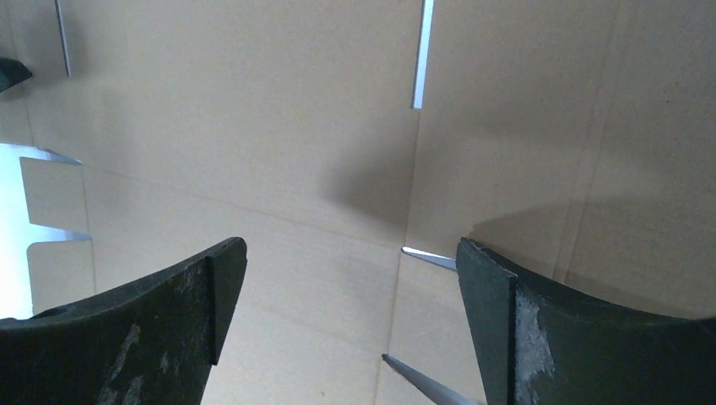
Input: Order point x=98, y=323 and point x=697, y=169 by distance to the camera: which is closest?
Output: point x=98, y=323
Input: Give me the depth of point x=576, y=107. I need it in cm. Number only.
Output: 12.2
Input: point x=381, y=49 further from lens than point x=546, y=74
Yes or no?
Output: yes
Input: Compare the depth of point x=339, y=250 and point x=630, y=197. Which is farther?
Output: point x=339, y=250
